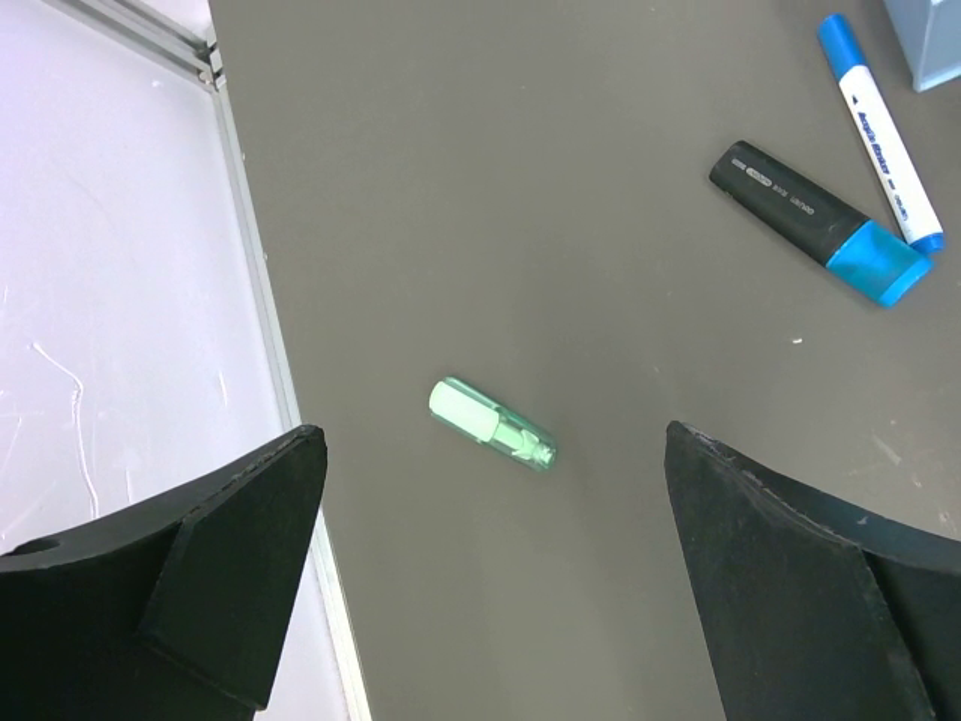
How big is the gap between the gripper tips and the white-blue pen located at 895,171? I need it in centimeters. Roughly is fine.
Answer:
roughly 24 centimeters
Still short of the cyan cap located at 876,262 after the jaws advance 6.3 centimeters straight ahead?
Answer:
Yes
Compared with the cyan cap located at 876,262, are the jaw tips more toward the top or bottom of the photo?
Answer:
The jaw tips are nearer the bottom of the photo than the cyan cap located at 876,262.
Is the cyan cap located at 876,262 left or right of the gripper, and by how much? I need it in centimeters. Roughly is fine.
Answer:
Roughly 17 centimeters to the right.
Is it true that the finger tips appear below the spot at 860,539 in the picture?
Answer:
No.
